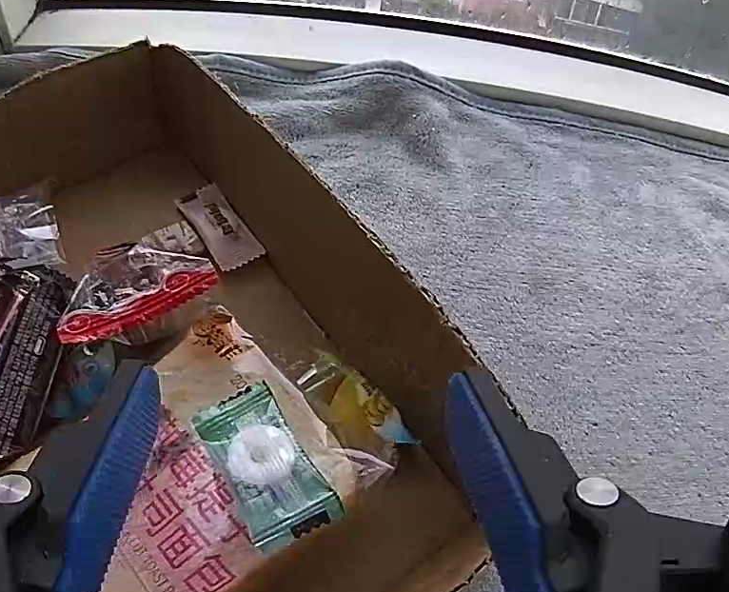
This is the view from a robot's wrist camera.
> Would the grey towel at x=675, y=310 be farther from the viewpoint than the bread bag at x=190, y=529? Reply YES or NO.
YES
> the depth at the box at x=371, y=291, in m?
0.205m
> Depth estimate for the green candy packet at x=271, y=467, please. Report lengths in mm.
154mm
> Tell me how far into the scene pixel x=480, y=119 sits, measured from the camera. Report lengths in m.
0.327m
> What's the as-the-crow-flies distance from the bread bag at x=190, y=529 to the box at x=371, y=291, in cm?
10.0cm
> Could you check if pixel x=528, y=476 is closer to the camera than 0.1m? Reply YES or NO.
YES
